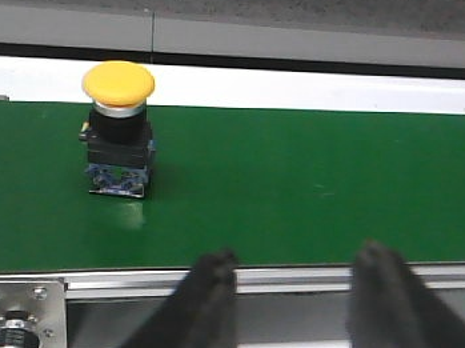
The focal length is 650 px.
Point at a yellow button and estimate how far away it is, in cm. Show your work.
Pixel: (115, 84)
Opposite edges: (83, 83), (153, 83)
Span in pixels = 153 - 83 = 70 px
True span ~ 3.7 cm
Depth = focal length * true span / span in pixels = 650 * 3.7 / 70 = 34.4 cm
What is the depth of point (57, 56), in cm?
61.8
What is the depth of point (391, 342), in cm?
9.2
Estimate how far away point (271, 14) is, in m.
0.607
